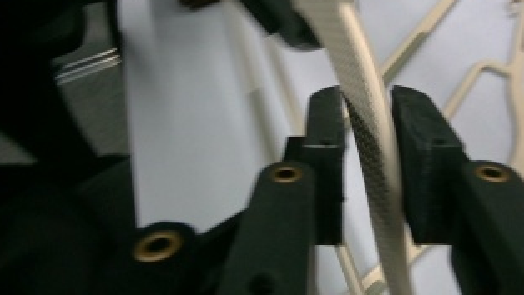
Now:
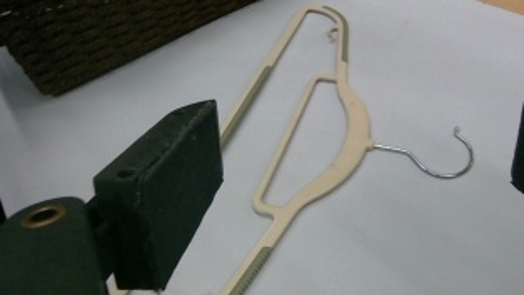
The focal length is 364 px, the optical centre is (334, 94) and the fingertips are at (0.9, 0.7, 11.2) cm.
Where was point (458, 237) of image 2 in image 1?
out of view
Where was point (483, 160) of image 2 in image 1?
out of view
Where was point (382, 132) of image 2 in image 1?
out of view
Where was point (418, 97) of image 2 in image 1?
out of view
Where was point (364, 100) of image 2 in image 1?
out of view
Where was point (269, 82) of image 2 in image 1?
[420, 52]
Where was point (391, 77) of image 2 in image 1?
out of view
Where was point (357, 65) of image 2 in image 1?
out of view
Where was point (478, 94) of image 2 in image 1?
out of view
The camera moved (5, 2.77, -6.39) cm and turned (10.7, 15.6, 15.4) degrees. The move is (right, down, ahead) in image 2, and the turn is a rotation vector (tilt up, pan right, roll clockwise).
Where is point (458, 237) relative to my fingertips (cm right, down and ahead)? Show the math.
Match in image 1: out of view, so can't triangulate
Estimated depth ≈ 23.4 cm
Right of the camera = (x - centre x) · depth / focal length = (458 - 334) · 23.4 / 364 = 8.0 cm
Down from the camera = (y - centre y) · depth / focal length = (237 - 94) · 23.4 / 364 = 9.2 cm
Offset = (right, down, depth) - fingertips = (8.0, 9.2, 23.4) - (0.9, 0.7, 11.2) = (7.1, 8.5, 12.2) cm
Would closing now pinch that exact spot? no
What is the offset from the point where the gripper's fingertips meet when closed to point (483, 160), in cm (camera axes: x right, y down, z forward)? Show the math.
Match in image 1: out of view, so can't triangulate
Estimated depth ≈ 27.7 cm
Right of the camera = (x - centre x) · depth / focal length = (483 - 334) · 27.7 / 364 = 11.3 cm
Down from the camera = (y - centre y) · depth / focal length = (160 - 94) · 27.7 / 364 = 5.0 cm
Offset = (right, down, depth) - fingertips = (11.3, 5.0, 27.7) - (0.9, 0.7, 11.2) = (10.4, 4.3, 16.5) cm
Would closing now pinch that exact spot? no
